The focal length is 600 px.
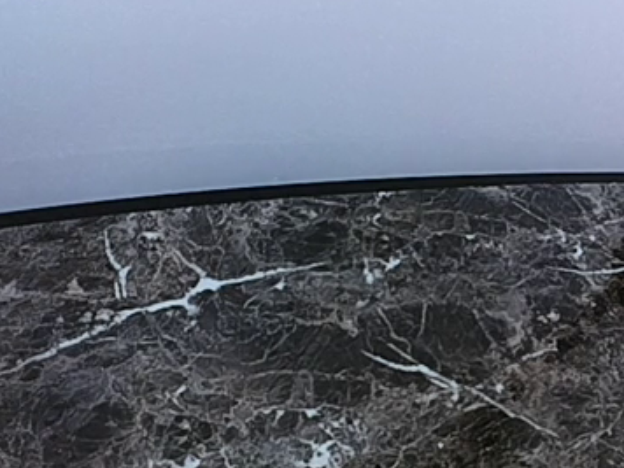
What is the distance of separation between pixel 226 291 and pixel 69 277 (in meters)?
0.125

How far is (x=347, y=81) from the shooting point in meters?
0.513

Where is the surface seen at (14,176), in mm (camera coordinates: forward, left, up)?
(468, 252, 52)

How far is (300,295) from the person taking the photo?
0.476 m

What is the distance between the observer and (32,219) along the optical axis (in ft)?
1.551

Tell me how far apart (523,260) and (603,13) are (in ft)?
0.875

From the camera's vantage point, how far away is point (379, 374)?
440mm

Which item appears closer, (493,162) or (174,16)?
(174,16)

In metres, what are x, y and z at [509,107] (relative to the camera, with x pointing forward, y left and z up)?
(0.595, -0.202, 0.134)

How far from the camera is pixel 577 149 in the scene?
68.6cm

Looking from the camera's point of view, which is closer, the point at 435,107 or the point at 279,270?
the point at 279,270

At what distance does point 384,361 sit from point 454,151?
27.1 cm

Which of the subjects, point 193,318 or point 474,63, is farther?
point 474,63

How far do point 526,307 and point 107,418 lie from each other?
365mm

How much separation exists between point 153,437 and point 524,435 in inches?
10.85

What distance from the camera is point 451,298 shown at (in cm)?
50.4

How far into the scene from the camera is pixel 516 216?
1.972ft

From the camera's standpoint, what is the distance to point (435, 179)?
613 mm

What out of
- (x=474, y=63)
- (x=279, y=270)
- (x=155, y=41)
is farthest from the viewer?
(x=474, y=63)

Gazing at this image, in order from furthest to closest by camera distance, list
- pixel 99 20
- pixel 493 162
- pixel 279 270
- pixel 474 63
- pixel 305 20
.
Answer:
pixel 493 162
pixel 474 63
pixel 279 270
pixel 305 20
pixel 99 20

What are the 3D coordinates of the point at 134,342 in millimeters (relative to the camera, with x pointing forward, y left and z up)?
(417, 129, -76)

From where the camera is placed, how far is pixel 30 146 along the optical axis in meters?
0.455

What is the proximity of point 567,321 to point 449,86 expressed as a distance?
24.7cm
